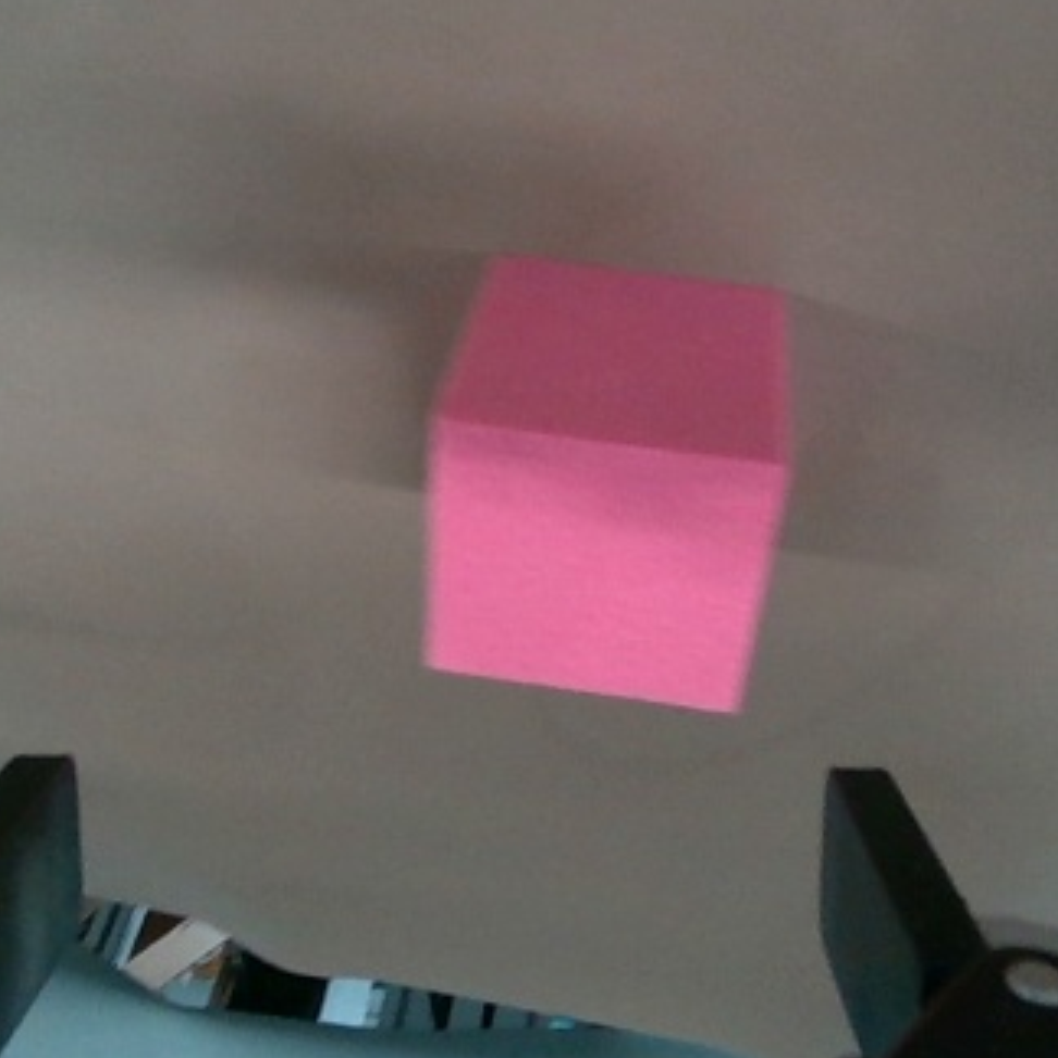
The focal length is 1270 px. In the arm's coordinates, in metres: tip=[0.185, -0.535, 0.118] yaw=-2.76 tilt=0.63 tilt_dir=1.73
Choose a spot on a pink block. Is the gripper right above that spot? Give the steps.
Pink block: at (612, 409)
Where the gripper would land: (526, 481)
Error right in the picture ≈ 0.013 m
Error up in the picture ≈ 0.009 m
Picture right, in the arm's axes = (cos(yaw), sin(yaw)) = (cos(-2.76), sin(-2.76)) = (-0.928, -0.372)
Picture up, in the arm's axes = (-sin(yaw), cos(yaw)) = (0.372, -0.928)
Move = error right * picture right + error up * picture up = 0.013 * (-0.928, -0.372) + 0.009 * (0.372, -0.928) = (-0.009, -0.013) m
Target = tip + move = (0.185, -0.535) + (-0.009, -0.013) = (0.176, -0.548) m
Length of the move = sqrt((-0.009)^2 + (-0.013)^2) = 0.016 m
Lined up (within 0.02 m)? 0.016 < 0.02, so yes
